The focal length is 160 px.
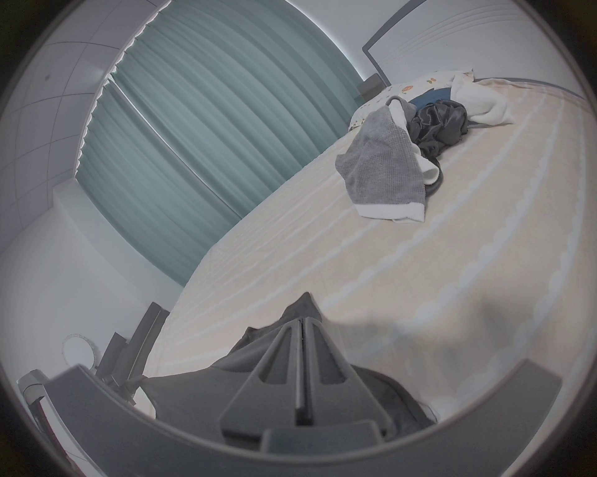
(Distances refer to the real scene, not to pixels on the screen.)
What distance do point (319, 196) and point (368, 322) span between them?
37.5cm

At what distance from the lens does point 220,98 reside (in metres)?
1.023

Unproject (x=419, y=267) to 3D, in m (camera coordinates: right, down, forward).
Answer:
(0.131, 0.031, 0.147)

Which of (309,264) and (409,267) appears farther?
(309,264)

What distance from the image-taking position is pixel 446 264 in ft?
0.415

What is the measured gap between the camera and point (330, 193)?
1.367 ft

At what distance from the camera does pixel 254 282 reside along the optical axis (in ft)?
1.200

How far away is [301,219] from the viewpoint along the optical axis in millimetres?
435

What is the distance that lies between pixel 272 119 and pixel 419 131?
133.3 centimetres

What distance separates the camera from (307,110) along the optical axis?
114.4 centimetres

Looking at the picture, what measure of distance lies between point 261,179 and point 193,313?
4.036ft

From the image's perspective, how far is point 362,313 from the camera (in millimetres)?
159

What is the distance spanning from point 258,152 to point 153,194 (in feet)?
4.323

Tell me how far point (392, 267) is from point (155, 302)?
2732 millimetres

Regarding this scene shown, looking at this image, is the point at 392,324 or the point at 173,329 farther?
the point at 173,329

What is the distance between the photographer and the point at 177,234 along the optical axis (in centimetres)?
168.6

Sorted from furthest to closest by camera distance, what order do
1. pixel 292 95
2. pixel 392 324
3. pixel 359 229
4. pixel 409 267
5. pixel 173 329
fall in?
pixel 292 95 > pixel 173 329 > pixel 359 229 > pixel 409 267 > pixel 392 324

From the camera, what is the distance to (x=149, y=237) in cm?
166.8

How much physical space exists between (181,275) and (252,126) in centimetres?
219.9

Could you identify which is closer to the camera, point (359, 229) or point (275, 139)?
point (359, 229)

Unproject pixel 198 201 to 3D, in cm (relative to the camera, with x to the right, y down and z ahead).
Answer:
(-103.7, -39.3, 149.6)

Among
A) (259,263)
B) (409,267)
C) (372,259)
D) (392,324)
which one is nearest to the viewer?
(392,324)

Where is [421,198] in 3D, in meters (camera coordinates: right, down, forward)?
(0.162, -0.054, 0.178)
